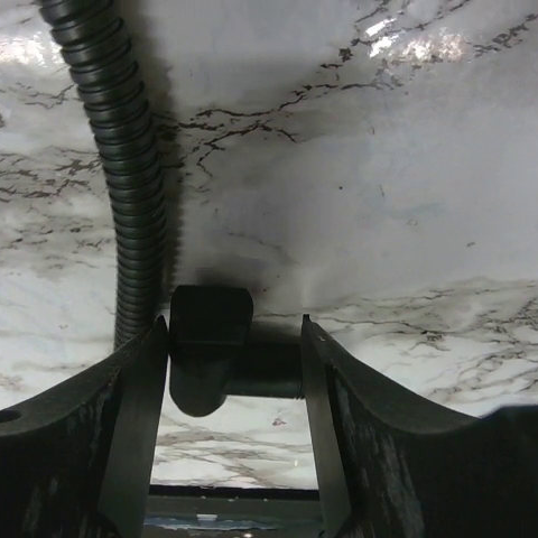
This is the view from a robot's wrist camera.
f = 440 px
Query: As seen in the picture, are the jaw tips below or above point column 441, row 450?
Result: above
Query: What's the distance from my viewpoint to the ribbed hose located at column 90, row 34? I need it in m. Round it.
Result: approx. 0.08 metres
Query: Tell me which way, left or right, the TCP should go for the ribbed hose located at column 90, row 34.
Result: left
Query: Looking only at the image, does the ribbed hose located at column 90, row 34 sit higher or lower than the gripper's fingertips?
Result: higher
